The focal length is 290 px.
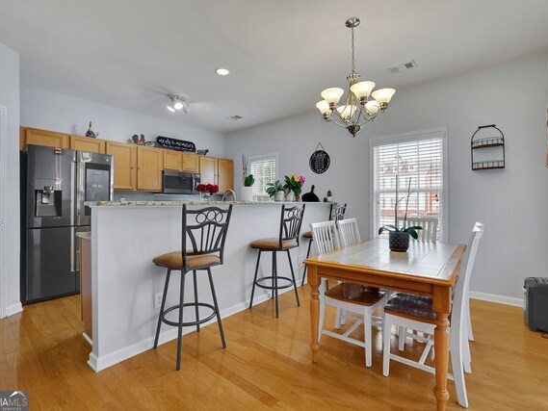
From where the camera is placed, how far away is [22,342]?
2.34 metres

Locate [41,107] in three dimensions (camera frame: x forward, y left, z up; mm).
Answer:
(3925, 3182, 1349)

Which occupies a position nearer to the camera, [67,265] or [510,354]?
[510,354]

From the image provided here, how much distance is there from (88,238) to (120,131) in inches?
125

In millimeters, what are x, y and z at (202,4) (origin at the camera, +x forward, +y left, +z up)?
(2238, 559, 1580)

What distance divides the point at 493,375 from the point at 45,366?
303 centimetres

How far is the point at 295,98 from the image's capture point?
4.25 meters

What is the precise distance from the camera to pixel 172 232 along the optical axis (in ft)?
7.90

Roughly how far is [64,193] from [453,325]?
4125 mm

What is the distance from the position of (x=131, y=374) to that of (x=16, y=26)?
3.10 meters

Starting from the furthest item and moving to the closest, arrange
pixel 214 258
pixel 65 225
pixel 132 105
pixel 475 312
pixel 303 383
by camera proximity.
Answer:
1. pixel 132 105
2. pixel 65 225
3. pixel 475 312
4. pixel 214 258
5. pixel 303 383

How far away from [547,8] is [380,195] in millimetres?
2420

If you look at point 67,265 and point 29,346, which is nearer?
point 29,346

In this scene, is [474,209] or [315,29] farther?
[474,209]

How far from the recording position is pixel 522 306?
3073mm

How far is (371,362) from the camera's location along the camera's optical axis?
200cm

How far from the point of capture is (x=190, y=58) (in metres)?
3.07

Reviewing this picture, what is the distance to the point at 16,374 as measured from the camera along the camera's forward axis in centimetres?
189

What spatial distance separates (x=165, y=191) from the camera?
5.01 m

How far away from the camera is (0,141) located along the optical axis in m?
2.84

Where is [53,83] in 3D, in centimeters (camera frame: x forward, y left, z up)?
(373, 288, 160)

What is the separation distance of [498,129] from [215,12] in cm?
321

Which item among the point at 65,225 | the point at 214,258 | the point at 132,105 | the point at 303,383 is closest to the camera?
the point at 303,383
